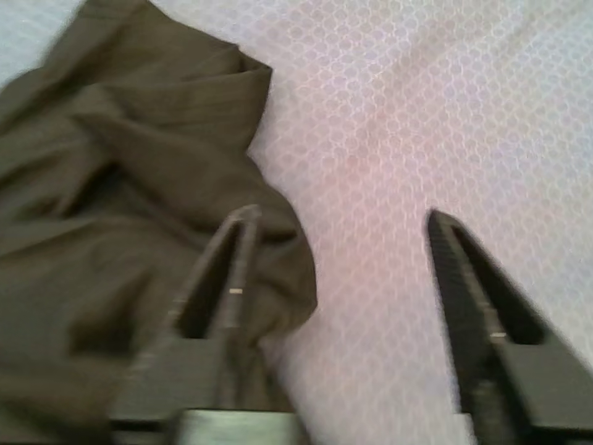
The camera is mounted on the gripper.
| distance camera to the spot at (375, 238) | 7.5 in |
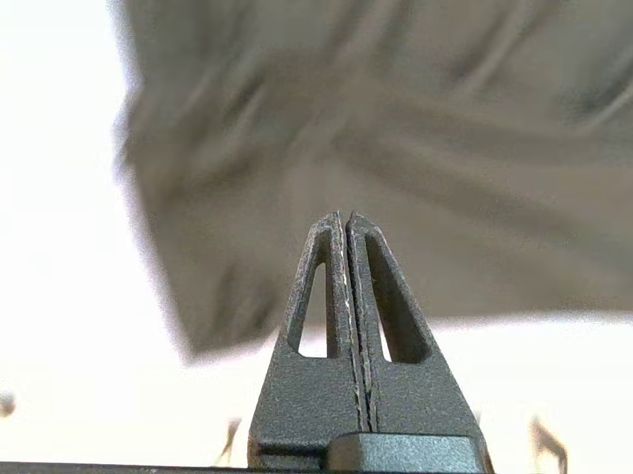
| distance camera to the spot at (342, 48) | 7.7 in |
